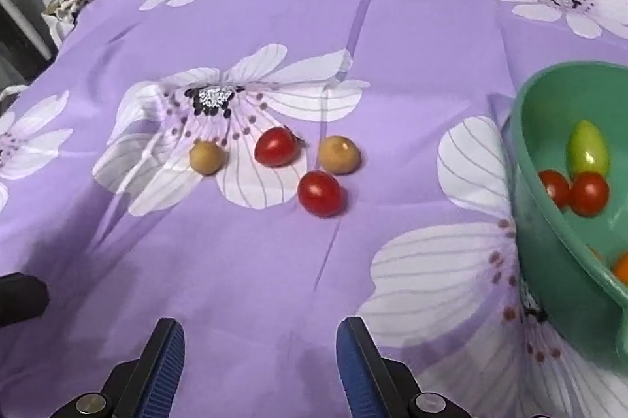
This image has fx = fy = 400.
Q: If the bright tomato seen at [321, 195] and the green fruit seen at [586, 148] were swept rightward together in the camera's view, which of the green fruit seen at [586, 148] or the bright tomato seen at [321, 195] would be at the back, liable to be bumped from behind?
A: the bright tomato
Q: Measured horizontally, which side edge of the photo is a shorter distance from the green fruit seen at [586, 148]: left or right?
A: right
